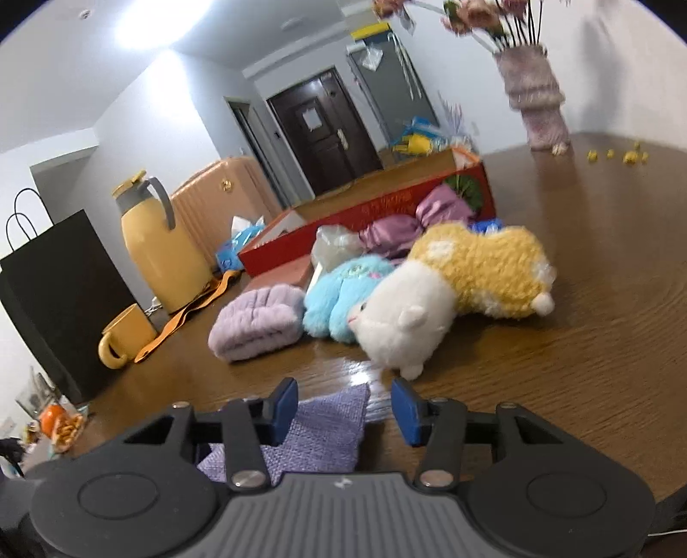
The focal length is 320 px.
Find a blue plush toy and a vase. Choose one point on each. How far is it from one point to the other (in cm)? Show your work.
Blue plush toy: at (344, 287), depth ≈ 26.4 cm
Vase: at (533, 89), depth ≈ 45.6 cm
Offset in the image plane ≈ 58.7 cm
Depth offset = 45.6 − 26.4 = 19.2 cm
Distance = √(offset in the image plane² + depth offset²) = √(58.7² + 19.2²) = 61.8 cm
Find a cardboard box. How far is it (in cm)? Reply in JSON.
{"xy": [261, 253], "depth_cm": 40.1}
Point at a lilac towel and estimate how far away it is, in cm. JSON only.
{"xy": [263, 320], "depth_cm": 28.2}
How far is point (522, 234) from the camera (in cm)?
17.4
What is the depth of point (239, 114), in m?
3.305
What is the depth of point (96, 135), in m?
2.404
